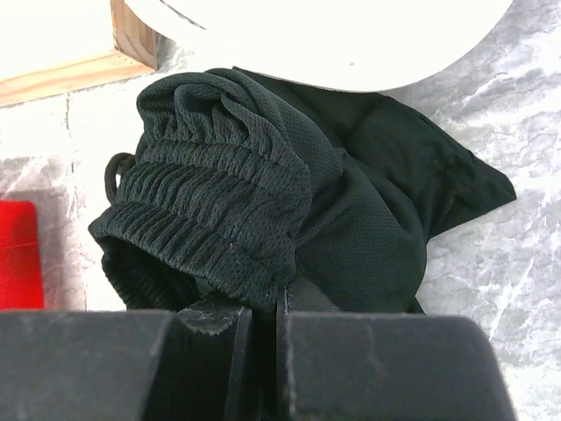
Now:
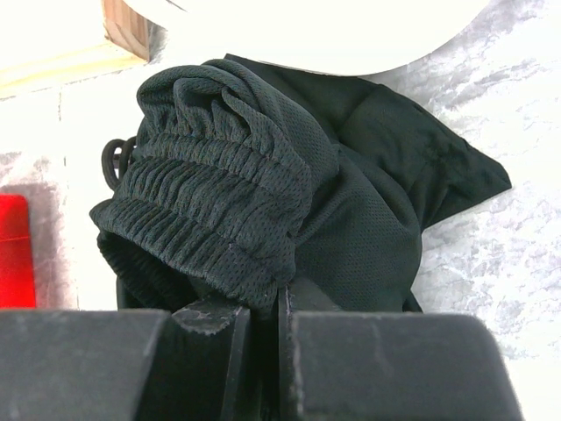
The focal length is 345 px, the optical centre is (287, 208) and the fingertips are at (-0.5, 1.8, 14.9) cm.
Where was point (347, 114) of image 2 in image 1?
[355, 126]
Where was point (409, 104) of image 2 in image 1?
[416, 116]
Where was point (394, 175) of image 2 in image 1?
[401, 185]
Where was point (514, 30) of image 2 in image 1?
[520, 43]
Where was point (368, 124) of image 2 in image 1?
[375, 135]
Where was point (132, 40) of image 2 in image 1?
[141, 50]
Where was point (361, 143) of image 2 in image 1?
[368, 154]
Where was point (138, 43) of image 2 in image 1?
[147, 52]
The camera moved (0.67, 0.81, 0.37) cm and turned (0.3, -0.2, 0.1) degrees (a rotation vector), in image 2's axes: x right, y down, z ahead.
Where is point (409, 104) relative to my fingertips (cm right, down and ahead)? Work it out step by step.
Same point in image 1: (416, 116)
Lens distortion: small
Without the rotation = (416, 116) rotated by (-0.3, 0.2, -0.1) degrees = (417, 118)
Shift in y = 118 - 104 = 14 px
Pixels from centre = 118 - 208 = -90 px
Depth = (focal length * move down - pixels from centre * move ahead) / shift = (345 * 0.81 - (-90) * 0.37) / 14 = (279.45 - (-33.3)) / 14 = 312.75 / 14 = 22.3 cm
Right of the camera = (x - centre x) * depth / focal length = (409 - 287) * 22.3 / 345 = 7.9 cm
Down from the camera = (y - centre y) * depth / focal length = (104 - 208) * 22.3 / 345 = -6.7 cm
From the fingertips = (right, down, depth) - fingertips = (7.9, -6.7, 22.3) - (-0.5, 1.8, 14.9) = (8.4, -8.5, 7.4) cm
Would closing now pinch that exact spot? no
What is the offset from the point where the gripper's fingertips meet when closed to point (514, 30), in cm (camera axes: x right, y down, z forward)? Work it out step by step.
Same point in image 1: (520, 43)
Lens distortion: small, but the shift is too small to rely on once the turn is undone
Estimated depth ≈ 22.5 cm
Right of the camera ≈ 15.0 cm
Down from the camera ≈ -11.8 cm
From the fingertips = (right, down, depth) - fingertips = (15.0, -11.8, 22.5) - (-0.5, 1.8, 14.9) = (15.5, -13.6, 7.6) cm
Would closing now pinch that exact spot? no
